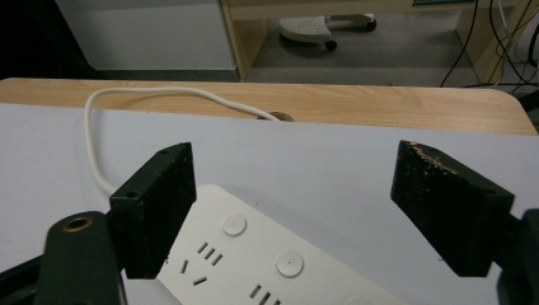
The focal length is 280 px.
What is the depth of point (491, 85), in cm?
120.0
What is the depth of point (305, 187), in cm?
22.6
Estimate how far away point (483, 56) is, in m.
1.237
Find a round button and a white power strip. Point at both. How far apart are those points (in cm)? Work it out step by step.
Round button: pixel (290, 259), depth ≈ 15.0 cm
White power strip: pixel (240, 263), depth ≈ 15.5 cm
Gap in the image plane ≈ 2.8 cm
Depth gap = 15.5 - 15.0 = 0.5 cm
Total distance = √(gap in the image plane² + depth gap²) = √(2.8² + 0.5²) = 2.8 cm
